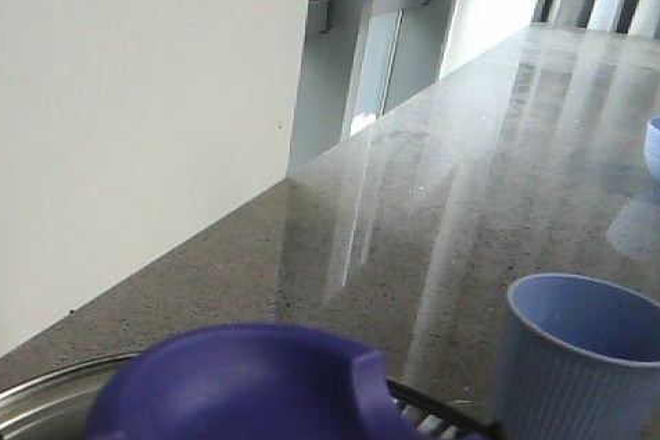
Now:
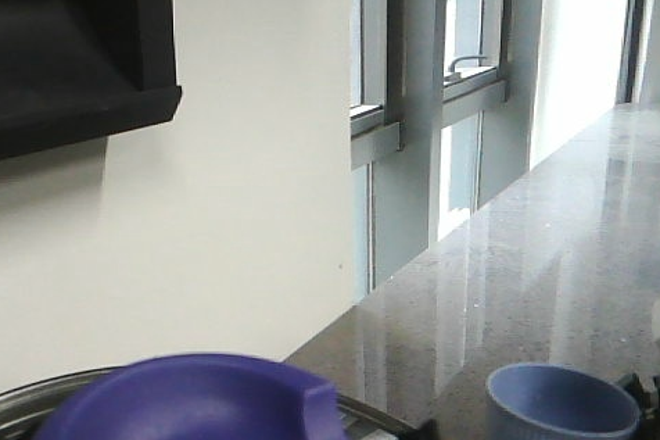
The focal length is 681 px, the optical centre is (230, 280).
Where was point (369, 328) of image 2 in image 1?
[305, 202]
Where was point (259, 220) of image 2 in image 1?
[203, 34]
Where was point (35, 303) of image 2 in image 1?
out of view
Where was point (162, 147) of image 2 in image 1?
out of view
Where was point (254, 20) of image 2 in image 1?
out of view
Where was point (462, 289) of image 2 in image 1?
[404, 172]
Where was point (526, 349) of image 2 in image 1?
[479, 238]
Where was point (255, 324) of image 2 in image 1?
[182, 173]
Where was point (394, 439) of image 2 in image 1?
moved
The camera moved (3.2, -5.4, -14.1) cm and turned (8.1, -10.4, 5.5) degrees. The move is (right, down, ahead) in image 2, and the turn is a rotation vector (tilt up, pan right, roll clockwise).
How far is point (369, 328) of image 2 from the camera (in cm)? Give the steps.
Same point in image 1: (305, 202)
Lens distortion: small
Without the rotation = (305, 202) rotated by (-8.1, 10.4, -5.5) degrees = (430, 285)
Disparity in x = 430 - 369 = 61 px
Pixels from centre = 430 - 230 = 200 px
Depth = (focal length * move right - pixels from centre * move ahead) / disparity = (681 * 3.2 - 200 * (-14.1)) / 61 = (2179.2 - (-2820)) / 61 = 4999.2 / 61 = 82.0 cm
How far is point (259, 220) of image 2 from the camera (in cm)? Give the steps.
Same point in image 1: (203, 34)
Lens distortion: small
Without the rotation = (203, 34) rotated by (-8.1, 10.4, -5.5) degrees = (308, 135)
Disparity in y = 135 - 220 = -85 px
Pixels from centre = 135 - 280 = -145 px
Depth = (focal length * move down - pixels from centre * move ahead) / disparity = (681 * (-5.4) - (-145) * (-14.1)) / (-85) = (-3677.4 - 2044.5) / (-85) = -5721.9 / (-85) = 67.3 cm
